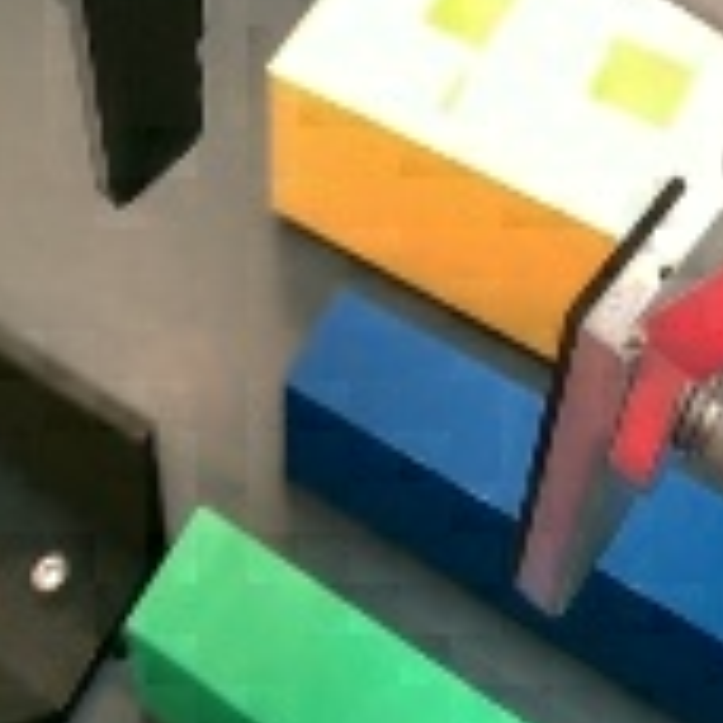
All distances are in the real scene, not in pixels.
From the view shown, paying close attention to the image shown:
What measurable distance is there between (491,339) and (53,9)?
0.245 m

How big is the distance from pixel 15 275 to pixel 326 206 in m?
0.123

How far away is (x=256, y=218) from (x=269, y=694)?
0.185 meters

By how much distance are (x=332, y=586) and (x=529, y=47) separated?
170 millimetres

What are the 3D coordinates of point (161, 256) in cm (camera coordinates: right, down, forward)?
(-7.9, -3.1, 39.3)

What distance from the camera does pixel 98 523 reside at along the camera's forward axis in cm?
31.7

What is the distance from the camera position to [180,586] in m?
0.273

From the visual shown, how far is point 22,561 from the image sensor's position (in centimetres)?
30.9

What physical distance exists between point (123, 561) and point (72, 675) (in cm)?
3.4

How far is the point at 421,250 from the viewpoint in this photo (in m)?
0.378

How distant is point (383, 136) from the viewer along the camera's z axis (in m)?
0.359

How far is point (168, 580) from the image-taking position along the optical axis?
27.3 cm

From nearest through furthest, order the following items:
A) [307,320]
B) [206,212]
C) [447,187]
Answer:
[447,187] → [307,320] → [206,212]

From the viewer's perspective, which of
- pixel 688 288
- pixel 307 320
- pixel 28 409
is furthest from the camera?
pixel 307 320

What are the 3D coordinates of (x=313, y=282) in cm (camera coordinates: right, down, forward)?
(-1.9, -2.2, 39.0)

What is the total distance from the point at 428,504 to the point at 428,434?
0.017 m

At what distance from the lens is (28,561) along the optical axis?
309mm

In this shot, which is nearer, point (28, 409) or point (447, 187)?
point (28, 409)

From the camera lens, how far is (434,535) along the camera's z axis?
1.034 feet

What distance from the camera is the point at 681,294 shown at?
104 mm

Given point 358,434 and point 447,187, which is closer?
point 358,434

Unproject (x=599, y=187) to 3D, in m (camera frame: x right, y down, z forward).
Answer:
(0.079, -0.043, 0.345)

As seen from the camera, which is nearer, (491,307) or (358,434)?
(358,434)
